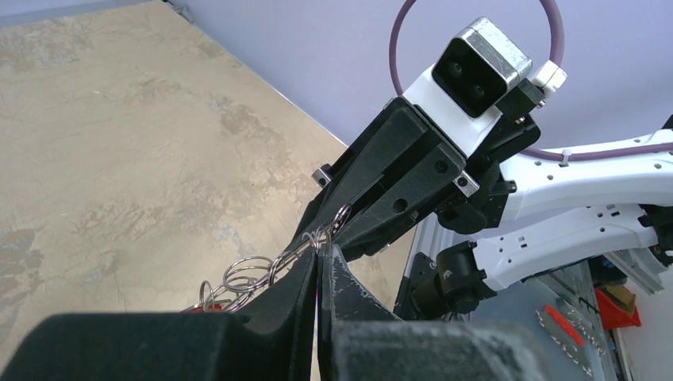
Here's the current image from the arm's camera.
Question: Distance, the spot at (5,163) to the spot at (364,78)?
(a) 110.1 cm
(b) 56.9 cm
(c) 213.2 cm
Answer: (b) 56.9 cm

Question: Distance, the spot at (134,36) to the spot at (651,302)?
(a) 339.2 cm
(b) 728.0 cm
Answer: (a) 339.2 cm

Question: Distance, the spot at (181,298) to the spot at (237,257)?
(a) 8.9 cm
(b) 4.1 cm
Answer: (a) 8.9 cm

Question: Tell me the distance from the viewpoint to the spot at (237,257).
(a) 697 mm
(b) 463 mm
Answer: (b) 463 mm

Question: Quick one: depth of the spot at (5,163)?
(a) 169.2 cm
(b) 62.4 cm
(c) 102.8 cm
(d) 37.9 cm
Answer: (d) 37.9 cm

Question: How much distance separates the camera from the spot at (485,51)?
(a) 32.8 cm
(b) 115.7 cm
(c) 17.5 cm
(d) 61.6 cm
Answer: (c) 17.5 cm

